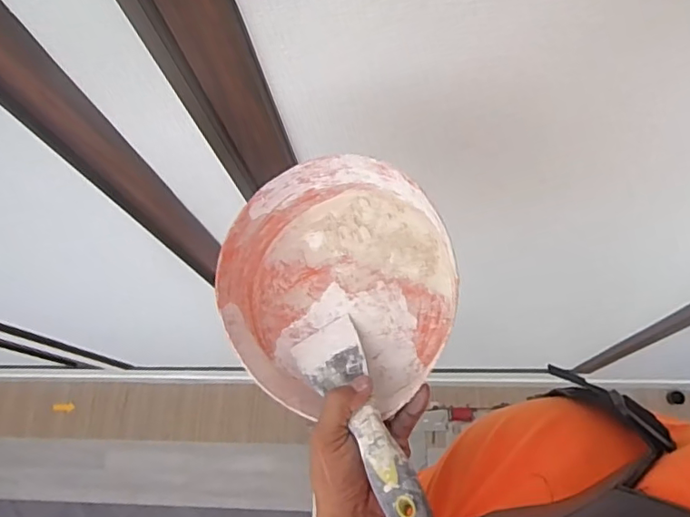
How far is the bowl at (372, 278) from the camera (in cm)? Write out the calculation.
Endpoints: (315, 159), (315, 421)
Actual size: about 23.3 cm
Size in the image = 421 - 159 = 262 px
Focal length: about 530 px
Distance from the camera = focal length * actual size / size in the image = 530 * 23.3 / 262 = 47.1 cm
